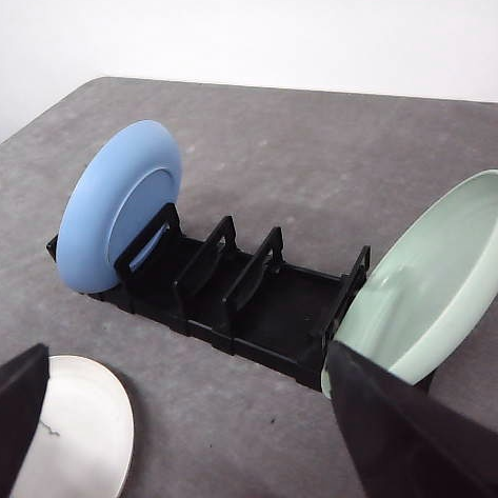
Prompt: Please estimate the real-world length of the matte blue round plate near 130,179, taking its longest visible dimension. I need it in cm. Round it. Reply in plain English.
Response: The longest visible dimension of the matte blue round plate near 130,179 is 18 centimetres.

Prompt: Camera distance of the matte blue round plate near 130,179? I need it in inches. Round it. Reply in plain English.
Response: Along the camera's viewing axis, the matte blue round plate near 130,179 is 17 inches out.

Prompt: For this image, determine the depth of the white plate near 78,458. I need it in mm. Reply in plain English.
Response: The estimated depth of the white plate near 78,458 from the camera is 424 millimetres.

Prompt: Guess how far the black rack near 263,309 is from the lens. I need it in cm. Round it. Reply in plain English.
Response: Along the camera's viewing axis, the black rack near 263,309 is 48 centimetres out.

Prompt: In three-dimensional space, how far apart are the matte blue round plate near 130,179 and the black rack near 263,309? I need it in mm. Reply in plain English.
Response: Straight-line distance, the matte blue round plate near 130,179 to the black rack near 263,309: 186 millimetres.

